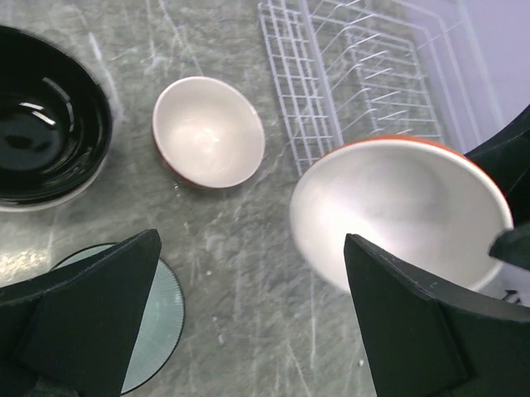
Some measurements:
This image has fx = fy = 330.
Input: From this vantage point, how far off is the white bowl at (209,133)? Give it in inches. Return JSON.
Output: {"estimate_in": 15}
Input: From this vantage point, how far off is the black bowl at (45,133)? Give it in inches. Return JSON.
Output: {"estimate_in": 10}
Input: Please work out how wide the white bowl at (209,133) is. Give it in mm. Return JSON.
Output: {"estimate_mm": 116}
